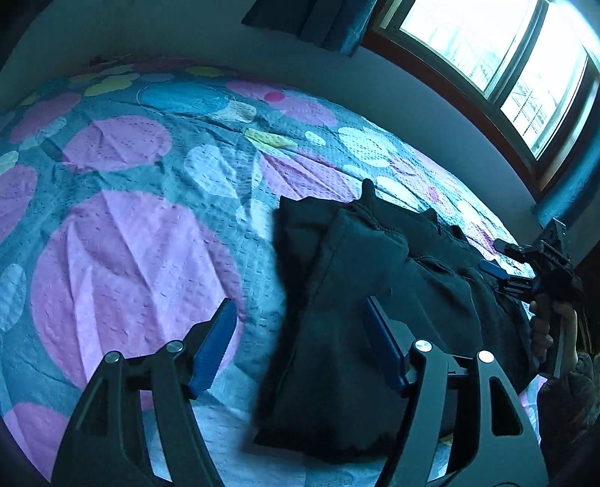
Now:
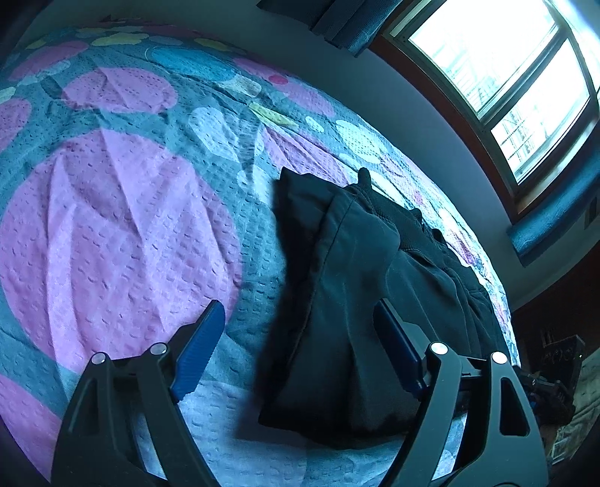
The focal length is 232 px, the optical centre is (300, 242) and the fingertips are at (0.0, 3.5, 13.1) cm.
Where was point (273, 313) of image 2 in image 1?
[274, 345]
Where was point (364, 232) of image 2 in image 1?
[364, 252]
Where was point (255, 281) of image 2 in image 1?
[258, 316]
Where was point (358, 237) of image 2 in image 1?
[355, 264]
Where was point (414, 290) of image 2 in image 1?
[422, 304]
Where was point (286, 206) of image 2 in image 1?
[284, 238]
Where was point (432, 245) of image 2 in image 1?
[450, 245]
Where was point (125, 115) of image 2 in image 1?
[123, 172]
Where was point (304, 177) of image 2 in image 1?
[302, 202]
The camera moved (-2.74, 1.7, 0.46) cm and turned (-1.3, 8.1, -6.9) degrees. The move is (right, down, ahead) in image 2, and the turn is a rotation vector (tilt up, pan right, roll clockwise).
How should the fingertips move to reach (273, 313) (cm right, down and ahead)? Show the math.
Match in image 1: (274, 345)
Lens distortion: small
Without the rotation = (274, 345) rotated by (1.3, -8.1, 6.9) degrees = (228, 336)
Disparity in x = 228 - 273 = -45 px
Pixels from centre = 228 - 300 = -72 px
Depth = (focal length * move right - pixels from centre * move ahead) / disparity = (232 * (-2.74) - (-72) * 0.46) / (-45) = (-635.68 - (-33.12)) / (-45) = -602.56 / (-45) = 13.4 cm
Right of the camera ≈ -1.6 cm
Down from the camera ≈ 4.3 cm
Offset = (right, down, depth) - fingertips = (-1.6, 4.3, 13.4) - (0.0, 3.5, 13.1) = (-1.6, 0.8, 0.3) cm
Between the fingers? yes
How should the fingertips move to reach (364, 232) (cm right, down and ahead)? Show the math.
Match in image 1: (364, 252)
Lens distortion: small
Without the rotation = (364, 252) rotated by (1.3, -8.1, 6.9) degrees = (329, 252)
Disparity in x = 329 - 364 = -35 px
Pixels from centre = 329 - 300 = 29 px
Depth = (focal length * move right - pixels from centre * move ahead) / disparity = (232 * (-2.74) - 29 * 0.46) / (-35) = (-635.68 - 13.34) / (-35) = -649.02 / (-35) = 18.5 cm
Right of the camera ≈ 5.3 cm
Down from the camera ≈ -0.9 cm
Offset = (right, down, depth) - fingertips = (5.3, -0.9, 18.5) - (0.0, 3.5, 13.1) = (5.3, -4.4, 5.4) cm
Between the fingers? no
